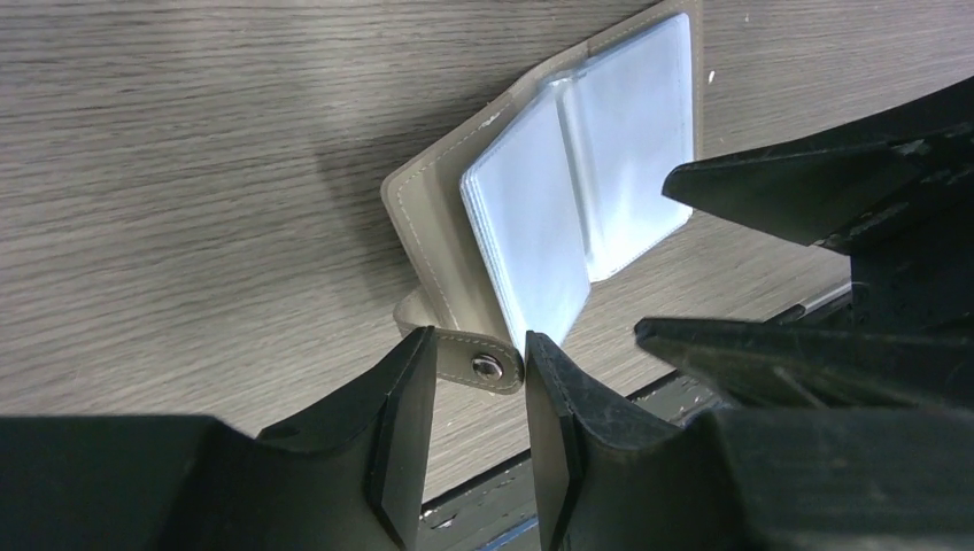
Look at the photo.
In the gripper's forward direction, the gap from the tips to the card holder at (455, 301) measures 18 mm.
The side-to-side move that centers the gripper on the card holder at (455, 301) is 7 mm to the left.
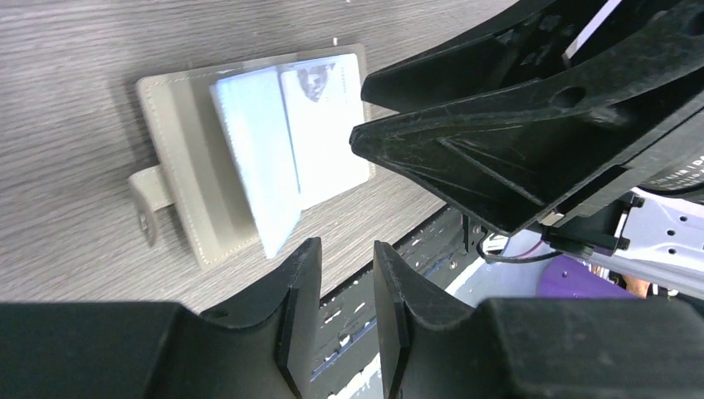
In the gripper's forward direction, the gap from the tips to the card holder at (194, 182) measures 53 mm.
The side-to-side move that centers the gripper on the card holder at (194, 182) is 83 mm to the left.
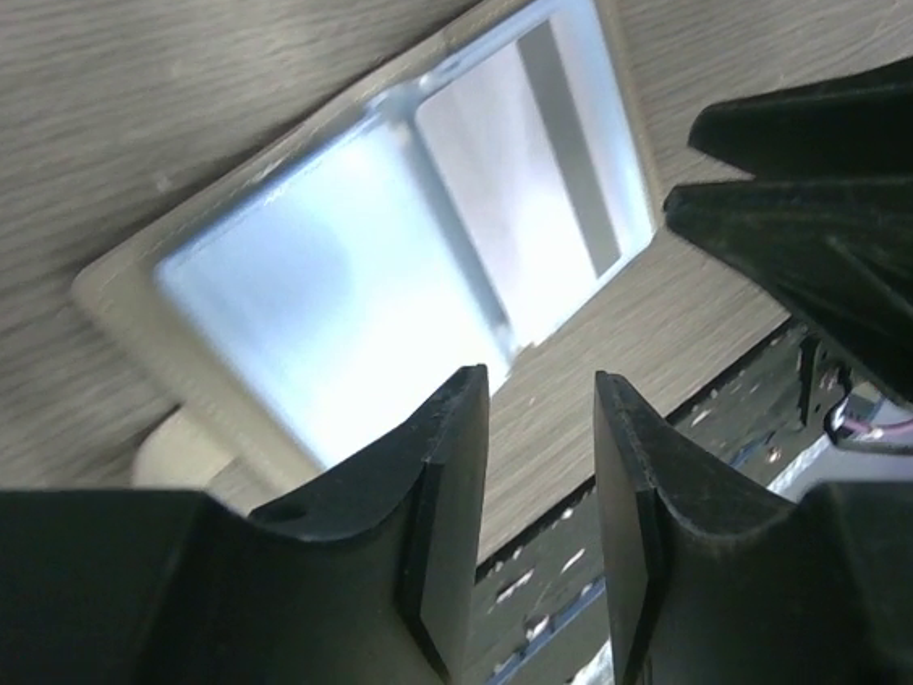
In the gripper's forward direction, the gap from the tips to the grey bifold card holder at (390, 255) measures 41 mm.
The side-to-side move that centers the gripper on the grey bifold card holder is 37 mm to the left.
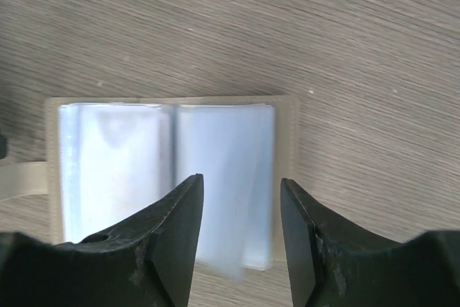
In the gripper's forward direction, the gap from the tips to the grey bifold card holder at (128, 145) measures 39 mm.
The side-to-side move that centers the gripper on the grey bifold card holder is 69 mm to the left.
